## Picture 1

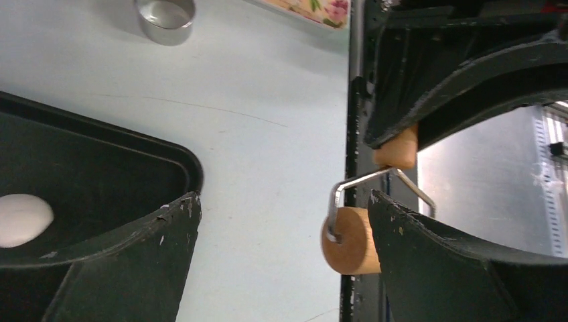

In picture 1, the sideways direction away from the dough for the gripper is right.
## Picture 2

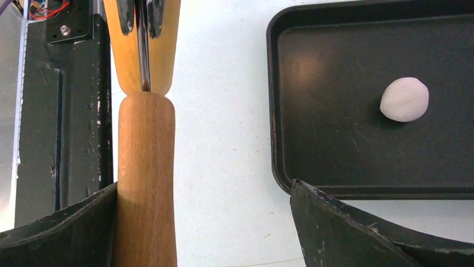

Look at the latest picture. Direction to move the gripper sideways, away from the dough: left.
